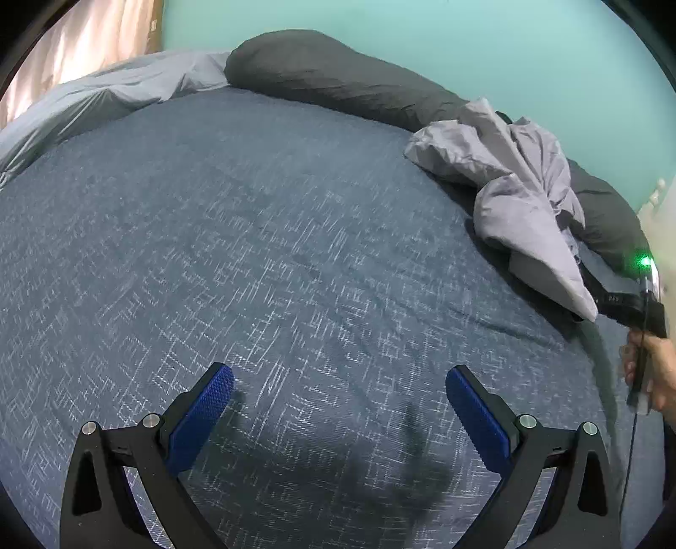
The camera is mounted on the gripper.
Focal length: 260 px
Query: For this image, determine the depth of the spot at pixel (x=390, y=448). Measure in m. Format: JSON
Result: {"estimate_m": 0.138}
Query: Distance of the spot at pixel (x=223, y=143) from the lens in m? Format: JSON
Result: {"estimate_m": 0.347}
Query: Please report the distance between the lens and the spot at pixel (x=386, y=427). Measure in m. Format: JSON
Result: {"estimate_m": 0.147}
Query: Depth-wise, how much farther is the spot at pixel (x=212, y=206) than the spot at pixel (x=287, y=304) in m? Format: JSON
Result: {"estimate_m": 0.051}
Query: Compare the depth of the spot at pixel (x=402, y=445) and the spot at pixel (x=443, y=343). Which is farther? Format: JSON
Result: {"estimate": "spot at pixel (x=443, y=343)"}
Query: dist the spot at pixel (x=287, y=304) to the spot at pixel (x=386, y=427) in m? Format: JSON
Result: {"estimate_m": 0.110}
